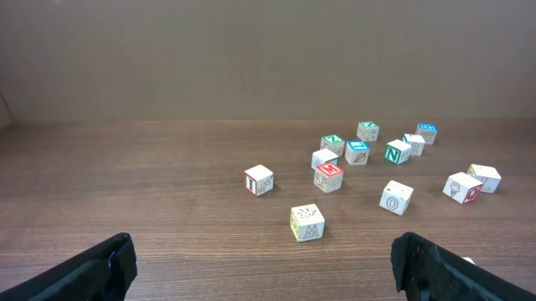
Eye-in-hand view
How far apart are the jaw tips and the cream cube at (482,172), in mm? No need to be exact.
432 mm.
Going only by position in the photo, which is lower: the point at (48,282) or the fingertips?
The point at (48,282).
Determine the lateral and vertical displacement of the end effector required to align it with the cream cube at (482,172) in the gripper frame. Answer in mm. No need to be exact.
Right by 312 mm / down by 128 mm.
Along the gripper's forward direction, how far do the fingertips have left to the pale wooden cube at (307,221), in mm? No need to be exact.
169 mm.
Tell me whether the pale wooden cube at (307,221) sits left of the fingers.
No.
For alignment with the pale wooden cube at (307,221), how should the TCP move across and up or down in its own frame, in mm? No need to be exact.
Right by 44 mm / down by 134 mm.
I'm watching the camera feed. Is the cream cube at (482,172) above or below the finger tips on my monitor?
Above.
